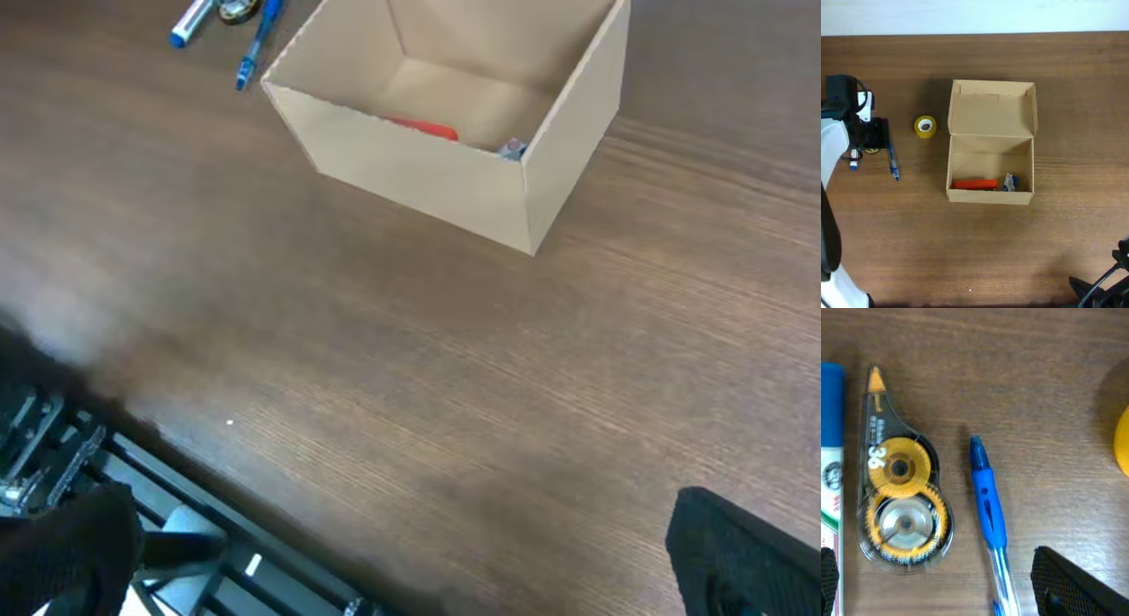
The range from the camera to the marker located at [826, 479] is 13.0 cm.
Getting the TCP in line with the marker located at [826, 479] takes 5.1 cm to the left and 0.8 cm up.
